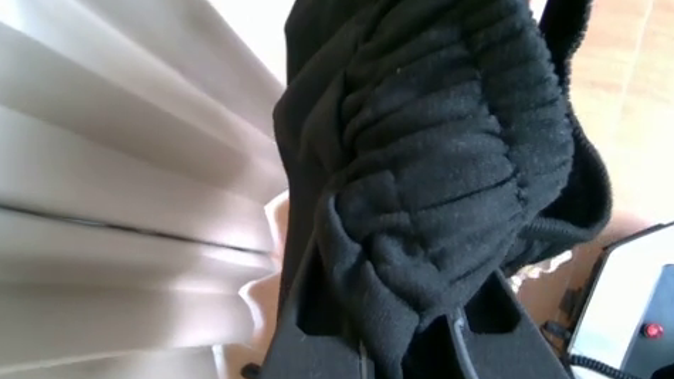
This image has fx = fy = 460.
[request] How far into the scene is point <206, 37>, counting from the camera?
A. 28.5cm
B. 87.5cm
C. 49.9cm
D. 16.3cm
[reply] B. 87.5cm
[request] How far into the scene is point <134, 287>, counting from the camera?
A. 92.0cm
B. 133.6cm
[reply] A. 92.0cm
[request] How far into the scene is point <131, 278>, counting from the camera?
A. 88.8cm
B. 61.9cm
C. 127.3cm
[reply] A. 88.8cm
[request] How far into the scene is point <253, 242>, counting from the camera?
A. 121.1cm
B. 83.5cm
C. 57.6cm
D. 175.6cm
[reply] A. 121.1cm
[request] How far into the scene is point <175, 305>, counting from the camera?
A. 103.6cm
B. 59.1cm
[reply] A. 103.6cm
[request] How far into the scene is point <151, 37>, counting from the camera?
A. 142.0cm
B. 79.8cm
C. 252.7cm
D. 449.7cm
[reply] B. 79.8cm
